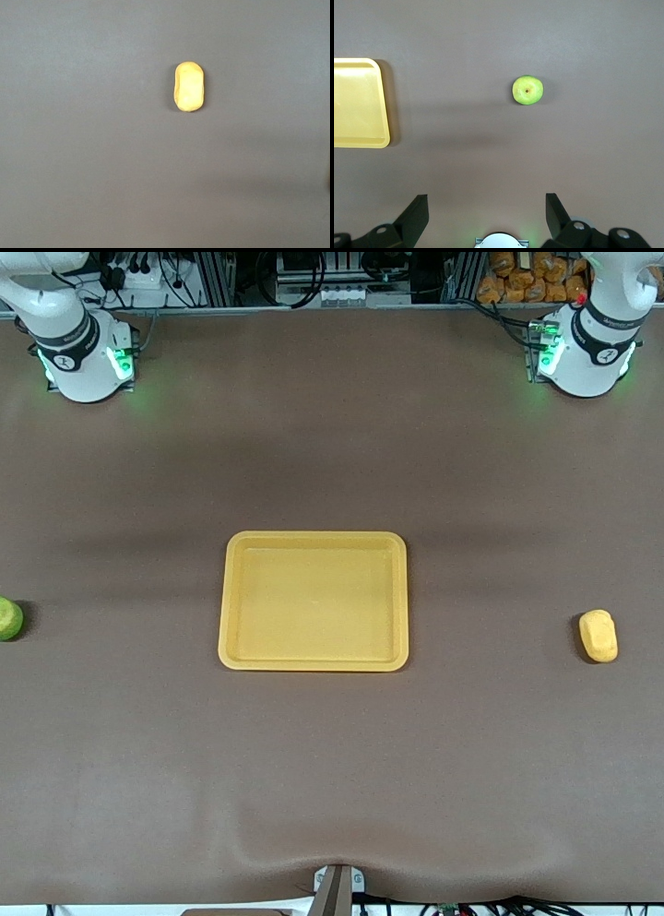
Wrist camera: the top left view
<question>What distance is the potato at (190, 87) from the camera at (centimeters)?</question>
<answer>54.9 centimeters.</answer>
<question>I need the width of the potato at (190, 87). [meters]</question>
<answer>roughly 0.059 meters</answer>
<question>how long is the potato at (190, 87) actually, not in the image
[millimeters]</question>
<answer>around 93 millimeters</answer>
